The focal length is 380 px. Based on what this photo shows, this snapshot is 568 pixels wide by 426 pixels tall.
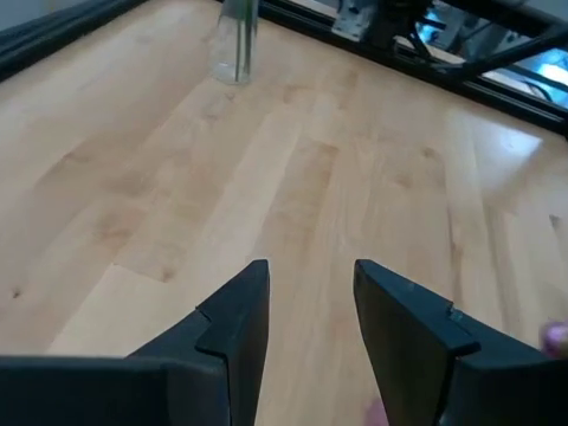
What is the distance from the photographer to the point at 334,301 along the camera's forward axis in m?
0.323

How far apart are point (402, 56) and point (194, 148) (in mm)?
457

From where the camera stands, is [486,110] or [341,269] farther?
[486,110]

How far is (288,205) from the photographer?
15.09 inches

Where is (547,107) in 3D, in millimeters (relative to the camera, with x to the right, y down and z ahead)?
(471, -190, 691)

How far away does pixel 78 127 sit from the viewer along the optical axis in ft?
1.238

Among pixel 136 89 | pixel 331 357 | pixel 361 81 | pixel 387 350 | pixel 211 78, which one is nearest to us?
pixel 387 350

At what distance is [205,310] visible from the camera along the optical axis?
0.075 meters

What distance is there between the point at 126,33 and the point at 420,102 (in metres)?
0.450

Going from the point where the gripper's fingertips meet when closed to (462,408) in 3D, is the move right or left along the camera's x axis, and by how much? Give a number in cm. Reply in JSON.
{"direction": "right", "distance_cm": 1.8}

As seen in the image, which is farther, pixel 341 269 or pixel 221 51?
pixel 221 51

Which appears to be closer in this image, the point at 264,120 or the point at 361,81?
the point at 264,120

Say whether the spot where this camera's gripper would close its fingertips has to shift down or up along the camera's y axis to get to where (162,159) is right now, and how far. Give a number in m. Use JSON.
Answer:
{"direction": "up", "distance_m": 0.074}

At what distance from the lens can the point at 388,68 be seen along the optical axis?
0.671 m

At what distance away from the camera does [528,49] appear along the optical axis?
61.0 centimetres

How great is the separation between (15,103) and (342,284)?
365mm

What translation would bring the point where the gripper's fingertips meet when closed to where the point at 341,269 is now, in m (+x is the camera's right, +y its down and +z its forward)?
(0.044, 0.031, 0.238)

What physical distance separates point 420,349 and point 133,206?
30.7cm

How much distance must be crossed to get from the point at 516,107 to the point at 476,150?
0.636 feet

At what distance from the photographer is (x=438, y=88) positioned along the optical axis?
673 mm

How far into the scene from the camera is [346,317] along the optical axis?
1.031ft

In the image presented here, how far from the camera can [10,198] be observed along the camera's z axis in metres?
0.305

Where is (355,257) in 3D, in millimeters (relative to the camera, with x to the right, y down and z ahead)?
(67, 42, 361)

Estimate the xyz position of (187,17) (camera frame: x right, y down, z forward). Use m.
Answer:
(-0.152, -0.308, 0.600)

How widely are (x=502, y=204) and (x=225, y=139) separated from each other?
0.352m

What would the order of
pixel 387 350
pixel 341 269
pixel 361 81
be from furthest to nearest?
pixel 361 81, pixel 341 269, pixel 387 350

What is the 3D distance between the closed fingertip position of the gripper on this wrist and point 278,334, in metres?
0.193
